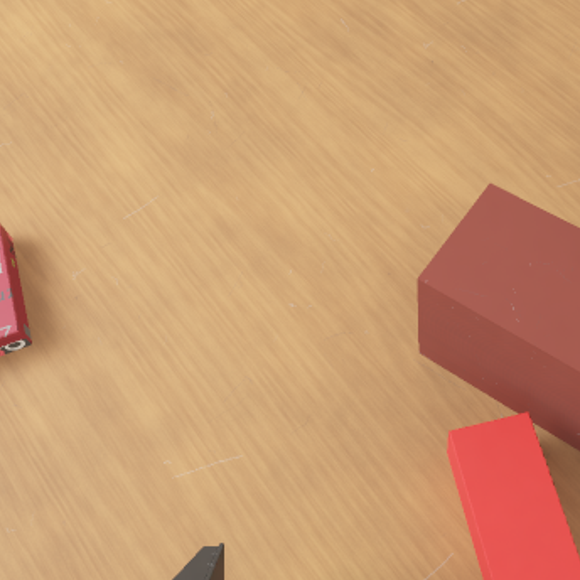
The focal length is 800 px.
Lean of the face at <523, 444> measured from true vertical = 90 degrees
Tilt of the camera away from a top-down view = 30 degrees
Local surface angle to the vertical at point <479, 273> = 90 degrees
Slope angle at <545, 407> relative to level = 90 degrees
